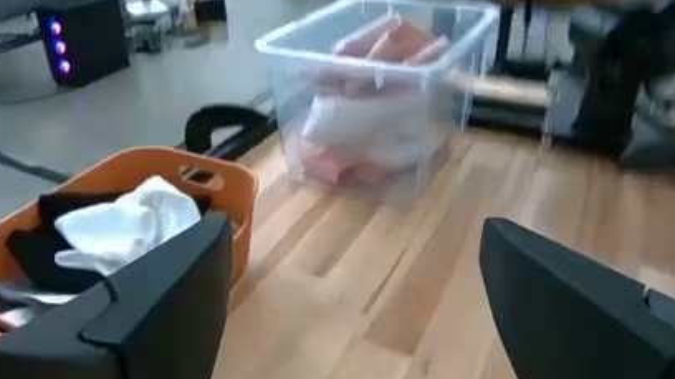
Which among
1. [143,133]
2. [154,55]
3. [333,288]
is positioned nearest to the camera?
[333,288]

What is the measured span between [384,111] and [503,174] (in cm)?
18.3

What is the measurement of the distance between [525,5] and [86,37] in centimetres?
277.1

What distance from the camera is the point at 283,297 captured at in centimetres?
42.8

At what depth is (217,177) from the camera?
45.4 centimetres

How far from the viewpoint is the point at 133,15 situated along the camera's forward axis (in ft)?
13.019

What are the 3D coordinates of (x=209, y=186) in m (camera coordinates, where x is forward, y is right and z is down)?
(0.458, -0.111, -0.003)

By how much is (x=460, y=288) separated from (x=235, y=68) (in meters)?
3.317

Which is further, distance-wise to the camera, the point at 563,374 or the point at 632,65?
the point at 632,65

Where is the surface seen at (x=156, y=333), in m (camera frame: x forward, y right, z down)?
(0.067, -0.023, 0.018)

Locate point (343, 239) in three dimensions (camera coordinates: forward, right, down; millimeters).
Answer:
(491, 5, 44)

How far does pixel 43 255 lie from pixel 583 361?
0.380 m

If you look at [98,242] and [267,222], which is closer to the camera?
[98,242]

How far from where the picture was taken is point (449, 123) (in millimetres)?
567

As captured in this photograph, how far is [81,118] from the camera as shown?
2870 mm

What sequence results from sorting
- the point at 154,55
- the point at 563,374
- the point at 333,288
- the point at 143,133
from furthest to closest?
the point at 154,55
the point at 143,133
the point at 333,288
the point at 563,374

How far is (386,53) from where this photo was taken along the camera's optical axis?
1.622 feet

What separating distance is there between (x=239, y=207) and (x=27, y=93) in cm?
337.2

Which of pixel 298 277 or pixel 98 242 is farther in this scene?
pixel 298 277

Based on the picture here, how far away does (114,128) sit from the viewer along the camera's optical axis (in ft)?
9.040

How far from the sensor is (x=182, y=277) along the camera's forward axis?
77mm

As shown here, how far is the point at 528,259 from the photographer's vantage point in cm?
9.0

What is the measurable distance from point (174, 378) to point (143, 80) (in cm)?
360.3
